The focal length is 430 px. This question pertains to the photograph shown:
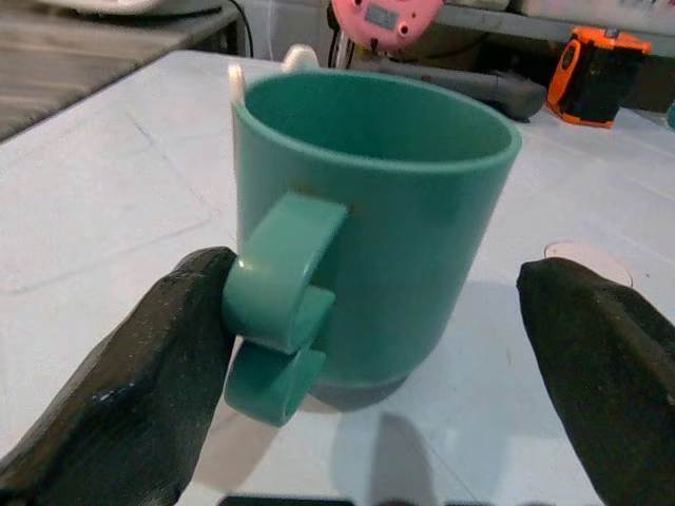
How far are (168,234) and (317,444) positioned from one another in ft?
0.458

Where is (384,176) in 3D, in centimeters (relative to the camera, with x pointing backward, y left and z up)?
(-8.8, -1.0, 1.5)

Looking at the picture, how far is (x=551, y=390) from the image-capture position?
8.8 centimetres

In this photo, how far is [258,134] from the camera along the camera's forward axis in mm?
97

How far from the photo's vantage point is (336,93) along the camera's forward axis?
152 millimetres

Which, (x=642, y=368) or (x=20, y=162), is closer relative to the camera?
(x=642, y=368)

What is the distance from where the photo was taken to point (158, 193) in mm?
259

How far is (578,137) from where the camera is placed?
0.435m

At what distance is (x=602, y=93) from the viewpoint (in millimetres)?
451

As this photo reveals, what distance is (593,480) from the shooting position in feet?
0.241

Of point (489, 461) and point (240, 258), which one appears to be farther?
point (489, 461)

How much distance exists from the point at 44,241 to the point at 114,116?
0.176m

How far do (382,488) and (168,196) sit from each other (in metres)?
0.200

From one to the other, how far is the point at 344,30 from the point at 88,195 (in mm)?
346

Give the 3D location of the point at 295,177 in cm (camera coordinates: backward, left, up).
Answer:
(-9.4, 0.9, 1.5)

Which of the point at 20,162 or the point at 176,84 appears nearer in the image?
the point at 20,162

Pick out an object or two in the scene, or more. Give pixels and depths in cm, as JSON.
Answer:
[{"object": "teal mug", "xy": [370, 227], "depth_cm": 9.6}]

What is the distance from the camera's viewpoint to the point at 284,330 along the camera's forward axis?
0.079 meters
